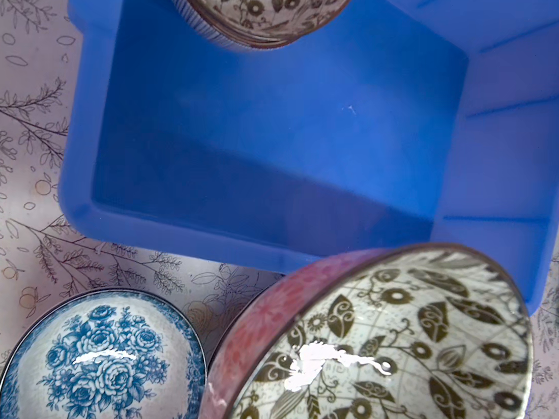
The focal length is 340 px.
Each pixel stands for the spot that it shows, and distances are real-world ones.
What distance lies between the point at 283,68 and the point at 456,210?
219mm

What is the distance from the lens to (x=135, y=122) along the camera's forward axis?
0.22 metres

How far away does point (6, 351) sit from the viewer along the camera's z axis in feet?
0.59

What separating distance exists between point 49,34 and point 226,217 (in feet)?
0.52

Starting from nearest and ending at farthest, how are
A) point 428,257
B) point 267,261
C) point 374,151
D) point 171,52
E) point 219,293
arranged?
point 428,257 → point 267,261 → point 171,52 → point 219,293 → point 374,151

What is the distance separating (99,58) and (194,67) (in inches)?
4.85

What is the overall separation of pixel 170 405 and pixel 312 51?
27.5 cm

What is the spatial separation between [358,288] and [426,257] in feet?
0.12

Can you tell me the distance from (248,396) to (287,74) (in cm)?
23.4

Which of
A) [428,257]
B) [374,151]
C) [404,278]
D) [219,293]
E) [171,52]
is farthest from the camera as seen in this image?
[374,151]

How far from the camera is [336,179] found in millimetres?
321

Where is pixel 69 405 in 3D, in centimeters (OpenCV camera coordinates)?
(-13.6, 12.0, 18.9)

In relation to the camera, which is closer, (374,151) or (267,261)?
(267,261)

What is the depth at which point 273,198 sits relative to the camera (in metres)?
0.28

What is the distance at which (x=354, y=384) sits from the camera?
0.15 meters

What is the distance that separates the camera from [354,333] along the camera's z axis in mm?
149

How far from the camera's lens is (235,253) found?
0.538 ft

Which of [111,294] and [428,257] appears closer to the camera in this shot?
[428,257]

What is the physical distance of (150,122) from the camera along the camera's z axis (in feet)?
0.75

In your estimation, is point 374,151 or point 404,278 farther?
point 374,151

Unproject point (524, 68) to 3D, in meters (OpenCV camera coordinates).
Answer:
(0.207, -0.111, 0.371)

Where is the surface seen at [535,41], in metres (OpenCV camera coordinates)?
(0.213, -0.131, 0.371)

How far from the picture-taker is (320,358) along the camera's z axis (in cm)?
14.7
